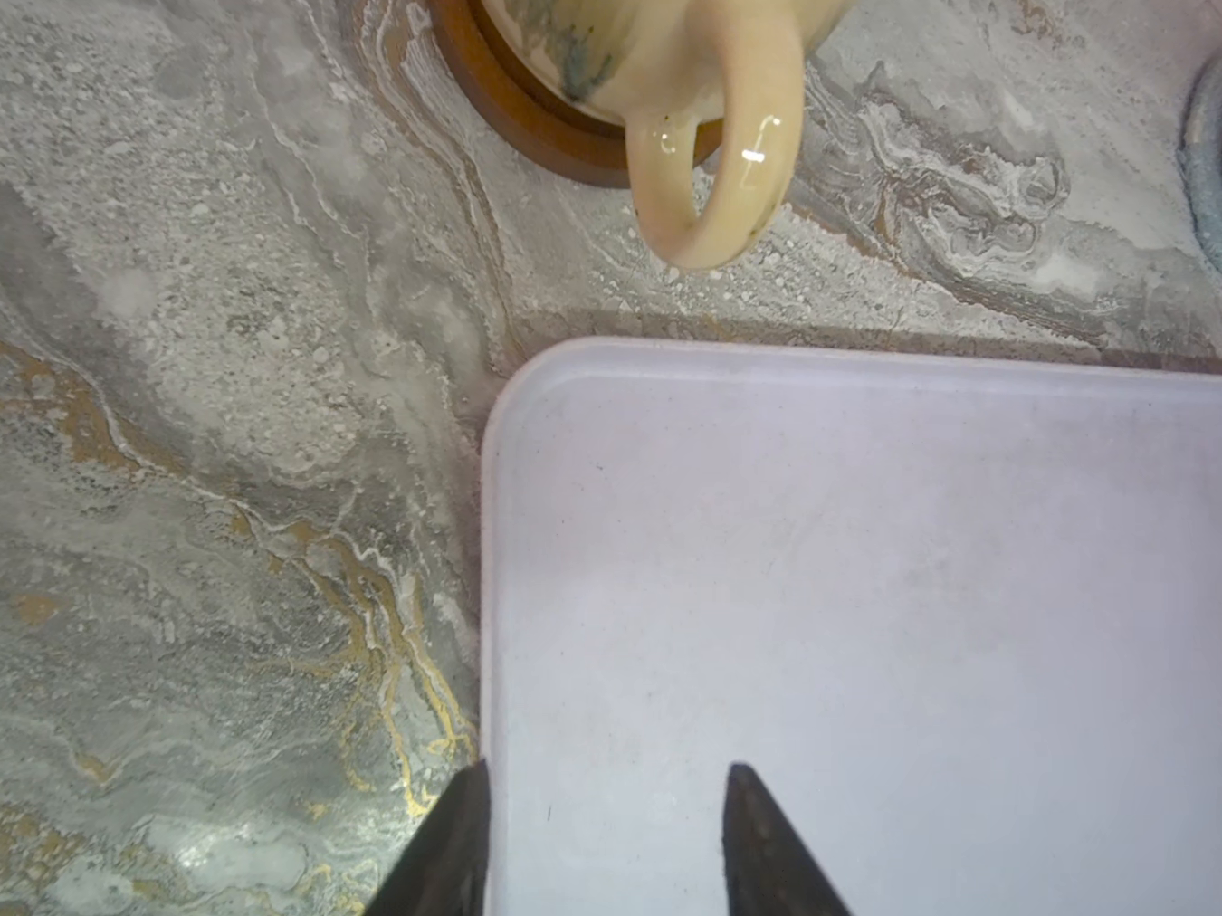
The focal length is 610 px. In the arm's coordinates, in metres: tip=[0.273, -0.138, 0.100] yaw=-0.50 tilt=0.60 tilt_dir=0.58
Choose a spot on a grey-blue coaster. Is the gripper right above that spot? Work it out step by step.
Grey-blue coaster: pixel (1203, 171)
Where the gripper would land: (517, 651)
Error right in the picture ~ 0.303 m
Error up in the picture ~ 0.175 m
Picture right, in the arm's axes = (cos(yaw), sin(yaw)) = (cos(-0.50), sin(-0.50)) = (0.878, -0.479)
Picture up, in the arm's axes = (-sin(yaw), cos(yaw)) = (0.479, 0.878)
Move = error right * picture right + error up * picture up = 0.303 * (0.878, -0.479) + 0.175 * (0.479, 0.878) = (0.350, 0.009) m
Target = tip + move = (0.273, -0.138) + (0.350, 0.009) = (0.623, -0.129) m
Distance to move = sqrt(0.350**2 + 0.009**2) = 0.350 m
Lined up (within 0.02 m)? 0.350 >= 0.02, so no
